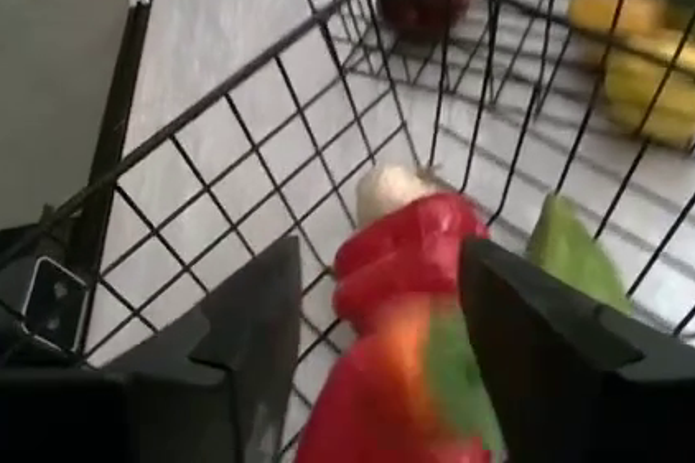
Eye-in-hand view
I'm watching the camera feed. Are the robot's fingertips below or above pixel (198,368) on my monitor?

above

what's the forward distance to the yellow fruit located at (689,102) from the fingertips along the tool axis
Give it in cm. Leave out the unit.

18.6

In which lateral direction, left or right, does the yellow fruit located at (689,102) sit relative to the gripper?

right

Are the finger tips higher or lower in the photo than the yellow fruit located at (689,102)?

lower

